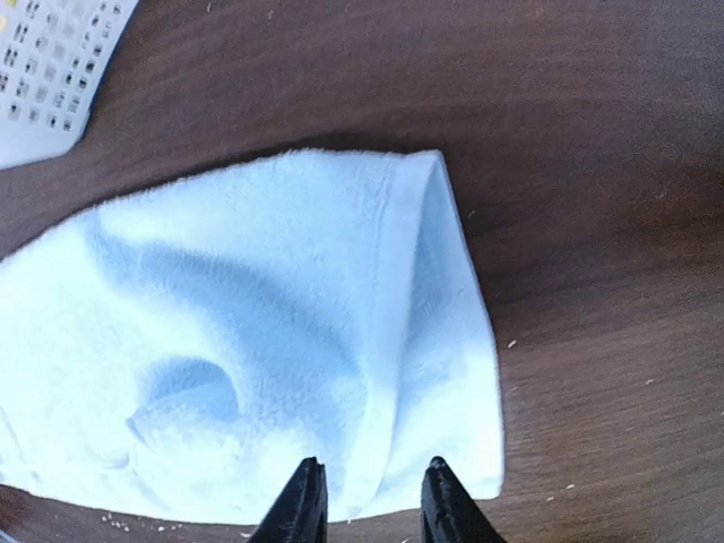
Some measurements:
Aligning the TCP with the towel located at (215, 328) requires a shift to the left.
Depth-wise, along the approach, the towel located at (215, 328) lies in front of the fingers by 0.063 m.
